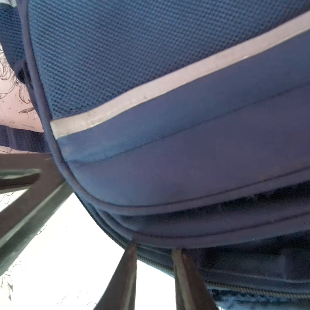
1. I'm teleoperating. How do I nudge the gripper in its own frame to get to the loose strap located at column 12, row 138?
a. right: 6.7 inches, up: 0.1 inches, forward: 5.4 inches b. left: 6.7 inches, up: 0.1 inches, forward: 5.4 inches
b. left: 6.7 inches, up: 0.1 inches, forward: 5.4 inches
